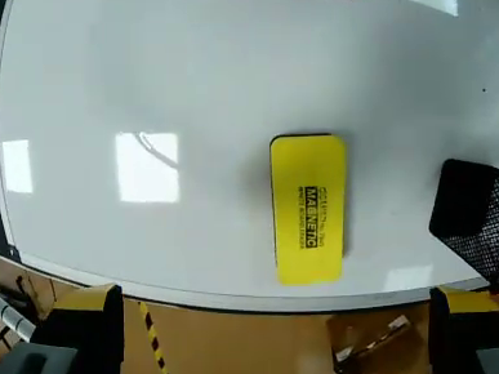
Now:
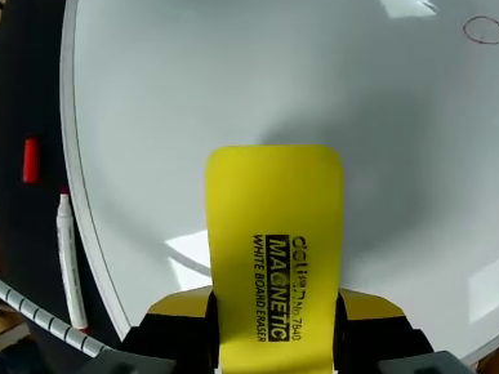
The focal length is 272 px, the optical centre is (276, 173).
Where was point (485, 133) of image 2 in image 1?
[247, 76]
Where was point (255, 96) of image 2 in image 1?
[83, 18]
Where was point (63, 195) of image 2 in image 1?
out of view
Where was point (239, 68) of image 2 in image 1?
out of view
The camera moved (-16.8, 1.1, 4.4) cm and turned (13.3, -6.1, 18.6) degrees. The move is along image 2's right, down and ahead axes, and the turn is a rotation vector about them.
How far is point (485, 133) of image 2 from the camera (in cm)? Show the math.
Same point in image 1: (247, 76)
Lens distortion: too large to triangulate
Depth by eye: about 15.5 cm
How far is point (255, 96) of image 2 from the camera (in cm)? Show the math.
Same point in image 1: (83, 18)
Lens distortion: too large to triangulate
Depth by eye: about 16.1 cm
